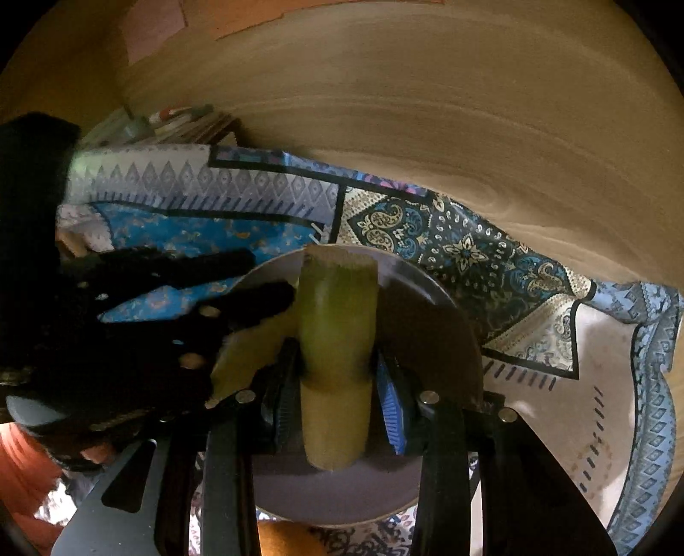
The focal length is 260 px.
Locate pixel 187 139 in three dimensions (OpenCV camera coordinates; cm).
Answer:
(-14.2, -13.8, 19.7)

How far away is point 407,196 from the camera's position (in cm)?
21.1

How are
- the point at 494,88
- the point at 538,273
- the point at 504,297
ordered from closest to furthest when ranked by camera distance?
the point at 494,88
the point at 538,273
the point at 504,297

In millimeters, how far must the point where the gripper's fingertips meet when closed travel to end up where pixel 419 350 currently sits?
64

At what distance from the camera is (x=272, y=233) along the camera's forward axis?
24.6 cm

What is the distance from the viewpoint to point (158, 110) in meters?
0.251

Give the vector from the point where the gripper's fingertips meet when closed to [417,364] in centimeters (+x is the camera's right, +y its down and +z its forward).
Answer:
(5.2, 1.5, 2.9)

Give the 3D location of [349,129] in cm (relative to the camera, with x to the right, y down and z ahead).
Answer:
(1.3, -12.9, 19.5)

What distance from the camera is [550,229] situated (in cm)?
16.4

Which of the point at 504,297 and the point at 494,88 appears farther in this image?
the point at 504,297

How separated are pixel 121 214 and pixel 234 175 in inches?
5.31

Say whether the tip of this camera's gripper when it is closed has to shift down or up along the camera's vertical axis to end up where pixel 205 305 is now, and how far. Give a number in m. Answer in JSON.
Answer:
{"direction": "up", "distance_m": 0.027}

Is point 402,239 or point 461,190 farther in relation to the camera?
point 402,239

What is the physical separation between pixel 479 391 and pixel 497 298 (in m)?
0.097

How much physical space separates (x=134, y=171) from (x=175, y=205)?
53mm

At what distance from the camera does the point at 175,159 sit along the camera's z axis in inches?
6.91

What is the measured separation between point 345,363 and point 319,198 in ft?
0.541

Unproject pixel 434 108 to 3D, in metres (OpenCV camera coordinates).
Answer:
(0.070, -0.123, 0.147)

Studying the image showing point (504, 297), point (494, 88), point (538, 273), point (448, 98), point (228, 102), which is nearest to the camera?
point (494, 88)

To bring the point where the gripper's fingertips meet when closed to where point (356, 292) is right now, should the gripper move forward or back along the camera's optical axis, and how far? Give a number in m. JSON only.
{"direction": "back", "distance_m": 0.025}

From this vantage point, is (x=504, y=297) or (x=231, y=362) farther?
(x=504, y=297)

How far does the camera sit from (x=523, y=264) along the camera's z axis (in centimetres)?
17.1

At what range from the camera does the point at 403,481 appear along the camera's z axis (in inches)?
4.46

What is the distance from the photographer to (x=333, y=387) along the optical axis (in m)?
0.104

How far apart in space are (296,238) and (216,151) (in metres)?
0.111

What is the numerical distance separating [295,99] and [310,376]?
0.712 feet

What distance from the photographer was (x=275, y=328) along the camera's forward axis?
148 mm
